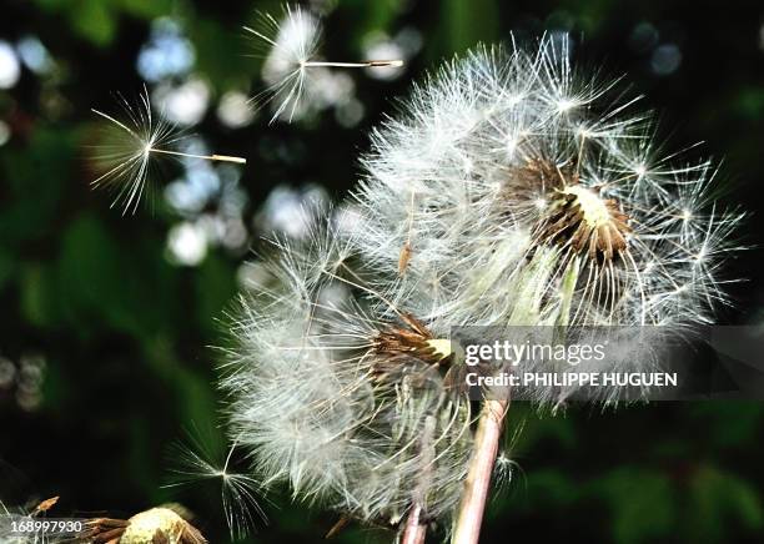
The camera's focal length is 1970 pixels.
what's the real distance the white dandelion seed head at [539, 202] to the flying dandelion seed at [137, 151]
4.5 centimeters

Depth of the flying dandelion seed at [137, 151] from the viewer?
20.4 centimeters

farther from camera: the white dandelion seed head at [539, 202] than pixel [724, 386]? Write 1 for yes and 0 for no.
0

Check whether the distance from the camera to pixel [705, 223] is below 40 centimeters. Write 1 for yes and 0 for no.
1

